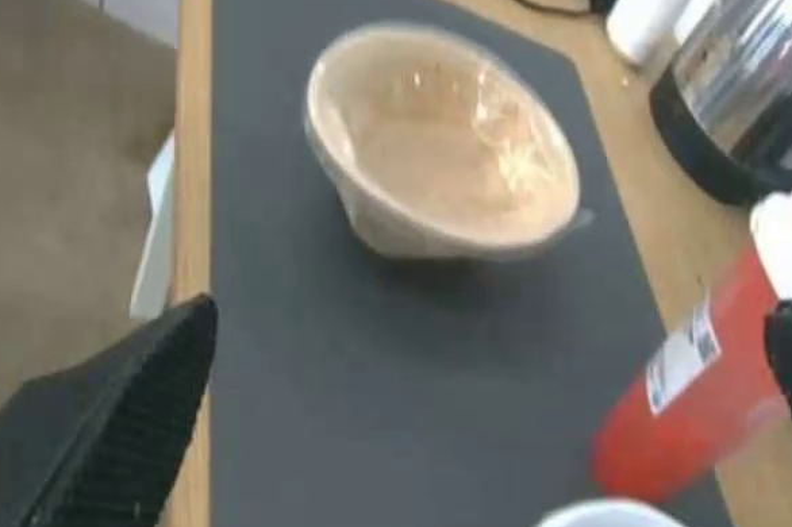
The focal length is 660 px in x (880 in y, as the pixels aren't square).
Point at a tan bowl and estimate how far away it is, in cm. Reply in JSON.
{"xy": [445, 158], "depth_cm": 50.3}
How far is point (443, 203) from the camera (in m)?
0.489
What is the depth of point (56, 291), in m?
1.197
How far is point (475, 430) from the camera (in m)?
0.432
